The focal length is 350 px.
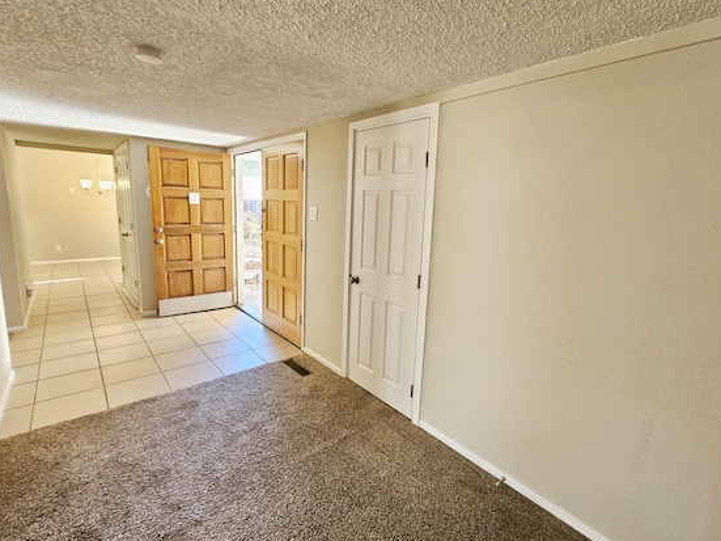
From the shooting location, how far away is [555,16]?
45.1 inches

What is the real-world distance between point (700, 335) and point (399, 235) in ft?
5.07

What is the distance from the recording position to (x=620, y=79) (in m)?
1.32

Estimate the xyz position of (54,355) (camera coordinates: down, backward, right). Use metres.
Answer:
(0.75, -3.30, -2.73)

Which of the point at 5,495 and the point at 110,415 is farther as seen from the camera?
the point at 110,415

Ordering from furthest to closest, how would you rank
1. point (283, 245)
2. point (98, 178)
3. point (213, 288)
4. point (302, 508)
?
1. point (98, 178)
2. point (213, 288)
3. point (283, 245)
4. point (302, 508)

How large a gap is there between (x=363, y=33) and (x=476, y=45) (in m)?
0.47

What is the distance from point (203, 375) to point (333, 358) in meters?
1.06

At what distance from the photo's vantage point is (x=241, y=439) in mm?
2226

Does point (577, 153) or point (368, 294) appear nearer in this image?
point (577, 153)

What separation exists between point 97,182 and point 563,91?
28.8ft

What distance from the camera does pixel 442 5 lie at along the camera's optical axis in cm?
111

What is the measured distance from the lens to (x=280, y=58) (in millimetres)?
1605

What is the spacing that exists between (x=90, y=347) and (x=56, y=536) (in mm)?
2314

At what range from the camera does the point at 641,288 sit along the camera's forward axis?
1.35 m

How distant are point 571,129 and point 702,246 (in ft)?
2.20

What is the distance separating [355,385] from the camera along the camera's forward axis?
2.88 meters

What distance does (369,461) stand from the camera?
2.06 m

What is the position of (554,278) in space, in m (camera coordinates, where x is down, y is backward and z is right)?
(0.03, -1.61, 0.91)

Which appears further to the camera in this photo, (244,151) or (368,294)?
(244,151)

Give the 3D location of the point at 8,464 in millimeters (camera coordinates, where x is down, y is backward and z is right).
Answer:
(1017, -1993, -1858)

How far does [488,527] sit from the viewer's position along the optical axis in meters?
1.66

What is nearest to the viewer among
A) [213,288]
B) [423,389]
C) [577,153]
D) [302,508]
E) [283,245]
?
[577,153]
